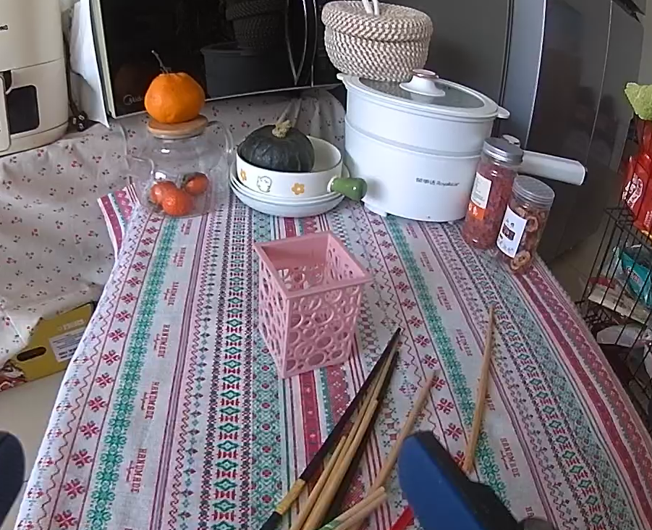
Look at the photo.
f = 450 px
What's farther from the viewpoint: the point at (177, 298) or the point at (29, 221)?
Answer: The point at (29, 221), it's more distant.
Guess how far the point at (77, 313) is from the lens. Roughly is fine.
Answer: Depth: 679 millimetres.
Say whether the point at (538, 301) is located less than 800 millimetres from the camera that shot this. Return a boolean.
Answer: True
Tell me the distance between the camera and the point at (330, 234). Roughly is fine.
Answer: I'd estimate 407 millimetres.
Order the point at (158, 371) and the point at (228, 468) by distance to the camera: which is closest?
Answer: The point at (228, 468) is the nearer one.
